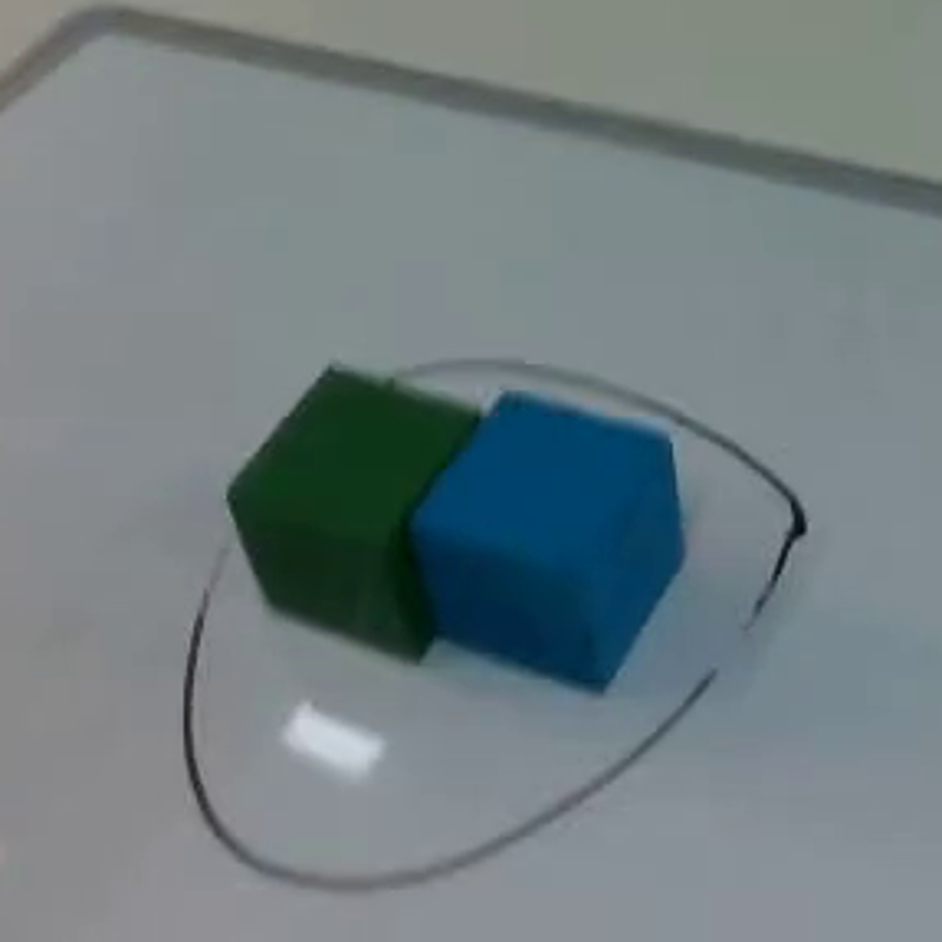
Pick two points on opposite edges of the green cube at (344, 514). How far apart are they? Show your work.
Physical size ≈ 6.6 cm
Opposite edges: (312, 622), (385, 380)
Size in the image = √((385 − 312)² + (622 − 380)²) = 253 px
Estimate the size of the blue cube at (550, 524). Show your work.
Physical size ≈ 6.5 cm
Opposite edges: (507, 656), (588, 414)
Size in the image = √((588 − 507)² + (656 − 414)²) = 255 px
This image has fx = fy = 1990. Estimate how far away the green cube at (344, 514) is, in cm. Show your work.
Distance = focal length × physical size ÷ size in the image = 1990 × 6.6 ÷ 253 = 51.9 cm
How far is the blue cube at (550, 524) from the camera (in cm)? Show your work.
Distance = focal length × physical size ÷ size in the image = 1990 × 6.5 ÷ 255 = 50.7 cm
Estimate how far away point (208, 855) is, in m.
0.485
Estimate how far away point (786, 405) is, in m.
0.587
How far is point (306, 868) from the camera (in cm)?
47.9
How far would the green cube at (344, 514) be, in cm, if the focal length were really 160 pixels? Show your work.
Distance = focal length × physical size ÷ size in the image = 160 × 6.6 ÷ 253 = 4.2 cm
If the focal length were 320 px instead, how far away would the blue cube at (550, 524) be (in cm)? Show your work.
Distance = focal length × physical size ÷ size in the image = 320 × 6.5 ÷ 255 = 8.2 cm
